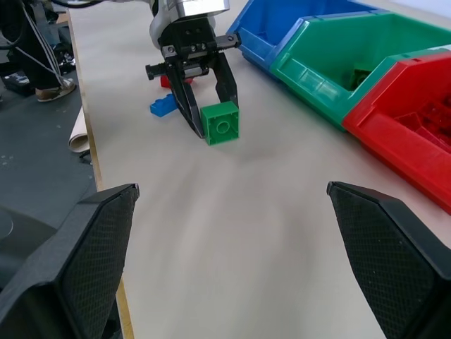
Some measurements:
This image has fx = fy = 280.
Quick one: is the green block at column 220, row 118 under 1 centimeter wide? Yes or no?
No

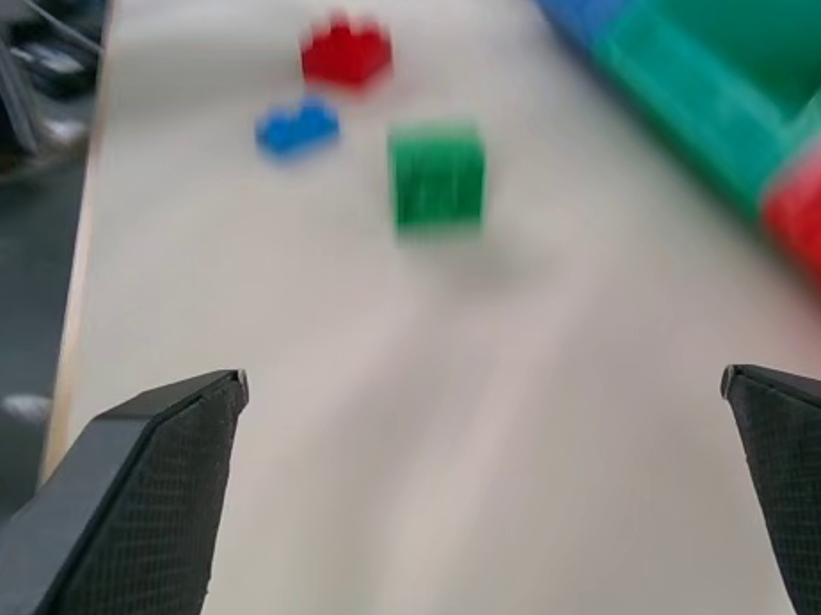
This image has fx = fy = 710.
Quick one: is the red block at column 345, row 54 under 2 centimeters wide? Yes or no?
No

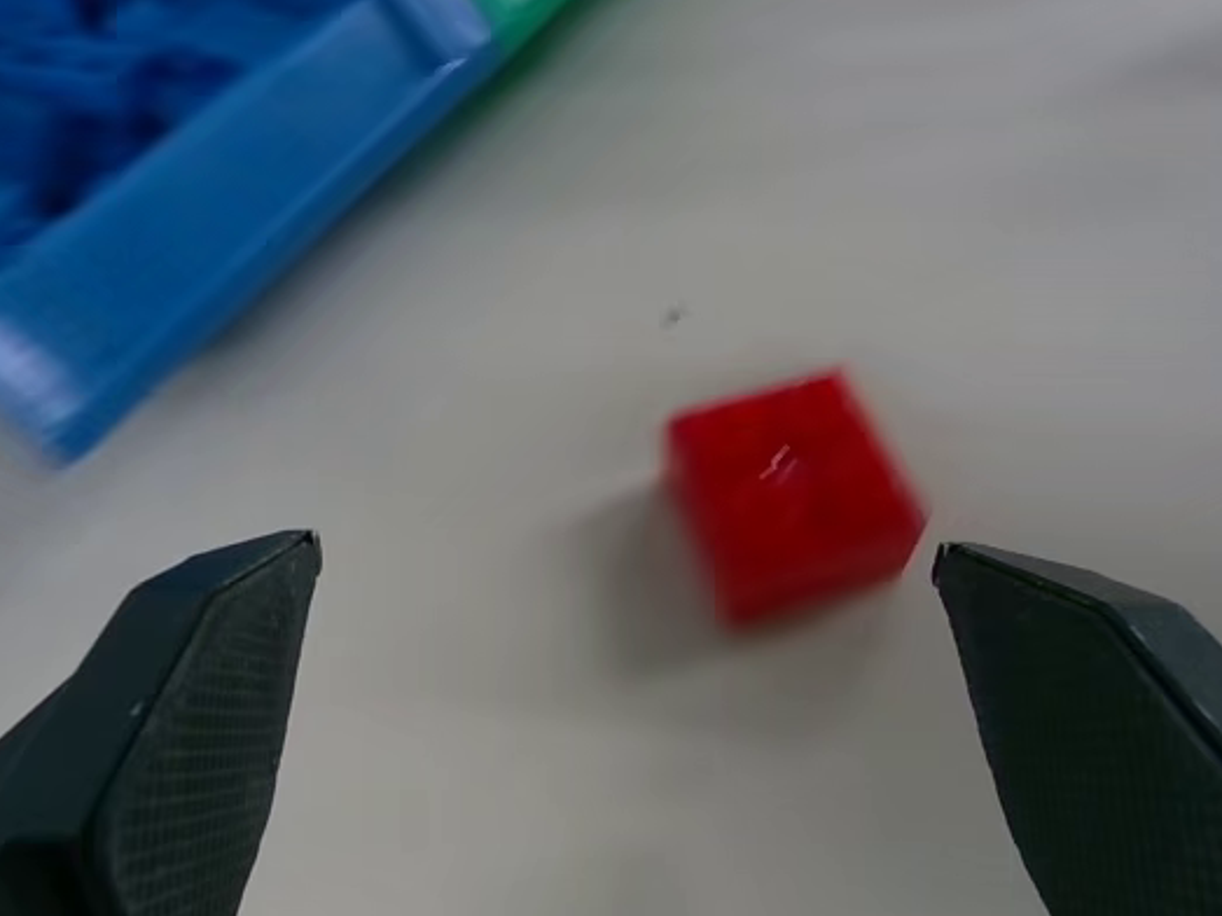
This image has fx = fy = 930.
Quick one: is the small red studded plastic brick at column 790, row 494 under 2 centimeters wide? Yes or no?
No

